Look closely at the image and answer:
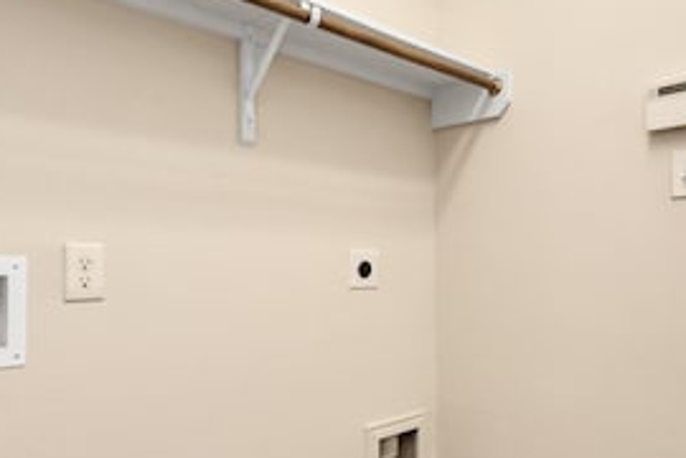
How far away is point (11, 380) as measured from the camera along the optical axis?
51.3 inches

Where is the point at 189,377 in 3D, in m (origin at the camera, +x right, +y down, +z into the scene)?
(-0.33, 0.35, 1.50)

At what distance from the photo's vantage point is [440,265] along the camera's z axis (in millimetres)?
2036

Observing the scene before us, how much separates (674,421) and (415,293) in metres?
0.90

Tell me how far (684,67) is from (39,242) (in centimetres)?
150

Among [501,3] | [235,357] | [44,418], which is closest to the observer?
[44,418]

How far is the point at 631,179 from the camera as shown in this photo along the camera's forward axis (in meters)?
1.50

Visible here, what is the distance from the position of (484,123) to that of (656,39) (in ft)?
1.94

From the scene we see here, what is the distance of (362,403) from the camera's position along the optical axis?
71.7 inches

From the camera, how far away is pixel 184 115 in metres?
1.53

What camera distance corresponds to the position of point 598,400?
5.05ft

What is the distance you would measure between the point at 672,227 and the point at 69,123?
139 cm

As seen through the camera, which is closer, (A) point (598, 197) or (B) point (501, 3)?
(A) point (598, 197)

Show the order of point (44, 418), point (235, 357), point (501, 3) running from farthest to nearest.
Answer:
point (501, 3)
point (235, 357)
point (44, 418)

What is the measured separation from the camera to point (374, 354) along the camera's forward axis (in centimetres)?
186

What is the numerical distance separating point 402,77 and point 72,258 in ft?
3.46

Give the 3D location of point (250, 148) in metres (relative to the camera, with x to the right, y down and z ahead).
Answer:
(-0.21, -0.20, 1.63)

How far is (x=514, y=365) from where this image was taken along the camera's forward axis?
177cm

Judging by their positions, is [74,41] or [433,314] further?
[433,314]

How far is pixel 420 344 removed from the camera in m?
1.99

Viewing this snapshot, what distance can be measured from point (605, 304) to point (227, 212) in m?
1.02

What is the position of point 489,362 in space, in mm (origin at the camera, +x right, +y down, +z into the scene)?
(483, 432, 1855)

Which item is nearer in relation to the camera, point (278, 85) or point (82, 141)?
point (82, 141)
